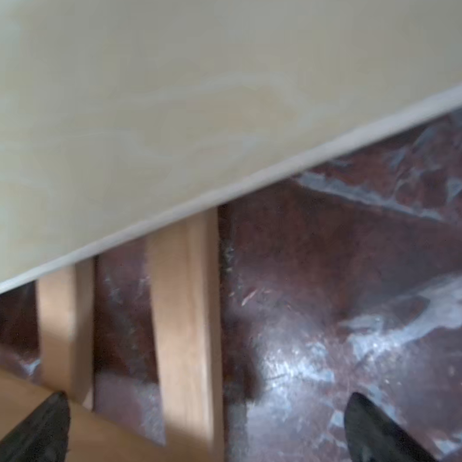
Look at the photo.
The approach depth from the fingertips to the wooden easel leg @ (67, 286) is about 3.5 centimetres.
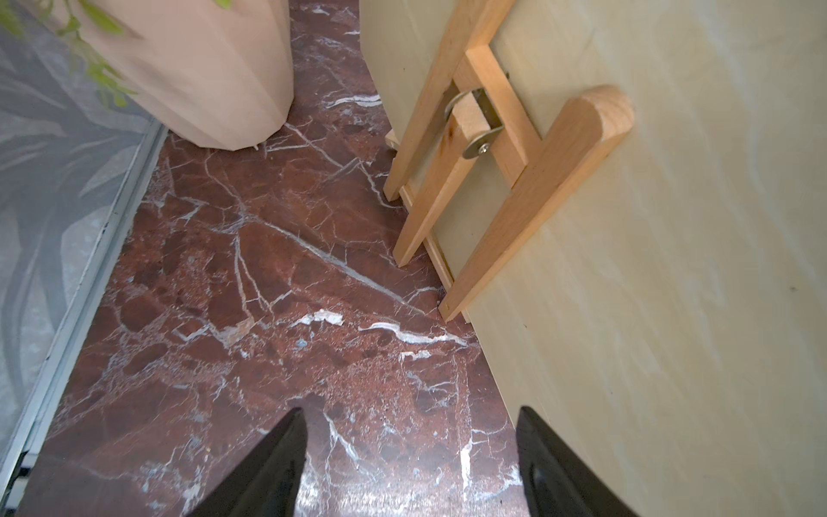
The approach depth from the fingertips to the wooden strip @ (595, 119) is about 3.9 centimetres.
